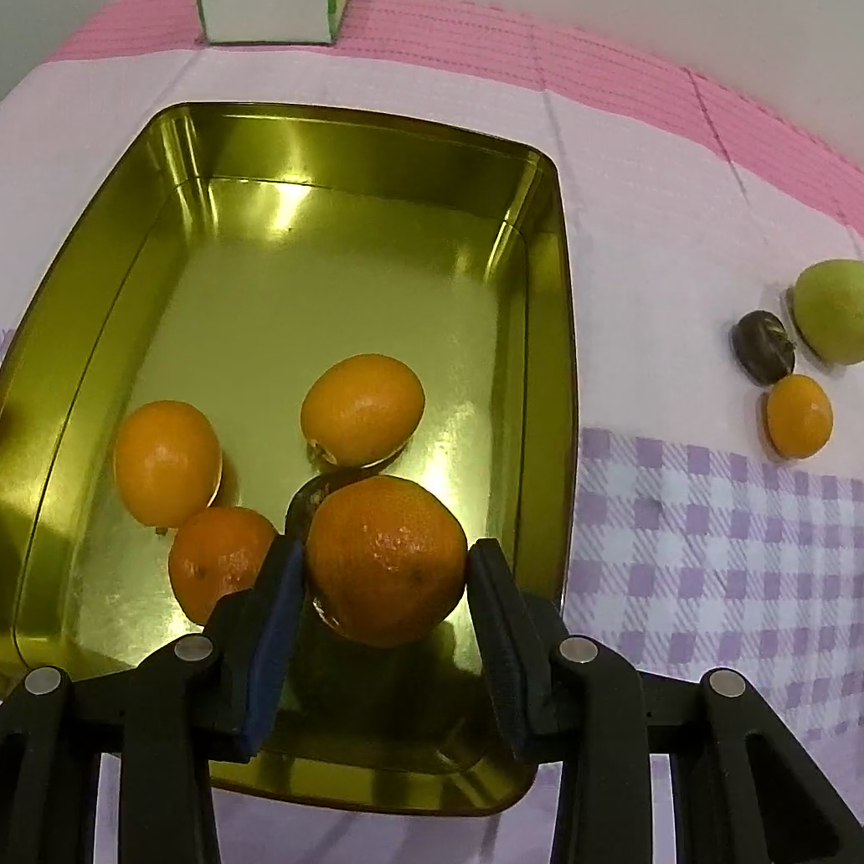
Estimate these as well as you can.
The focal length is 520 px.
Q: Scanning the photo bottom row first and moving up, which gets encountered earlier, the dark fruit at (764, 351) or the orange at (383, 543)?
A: The orange
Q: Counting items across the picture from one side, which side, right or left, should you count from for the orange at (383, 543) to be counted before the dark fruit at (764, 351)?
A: Left
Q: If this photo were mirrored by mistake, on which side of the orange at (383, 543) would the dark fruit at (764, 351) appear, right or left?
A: Left
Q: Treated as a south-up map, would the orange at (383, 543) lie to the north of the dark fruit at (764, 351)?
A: Yes
